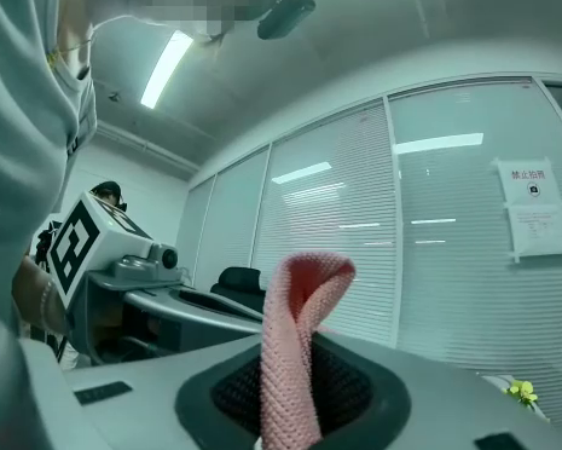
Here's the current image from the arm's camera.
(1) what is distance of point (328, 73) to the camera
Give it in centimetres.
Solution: It's about 141.4cm away.
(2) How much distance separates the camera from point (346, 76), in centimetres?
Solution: Approximately 126.0cm.
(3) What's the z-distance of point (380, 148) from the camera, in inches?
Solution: Close to 36.8in.
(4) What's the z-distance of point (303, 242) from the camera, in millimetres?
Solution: The depth is 1118mm.
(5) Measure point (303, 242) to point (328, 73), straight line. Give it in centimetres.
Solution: About 158.2cm.
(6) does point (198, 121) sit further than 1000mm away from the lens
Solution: yes
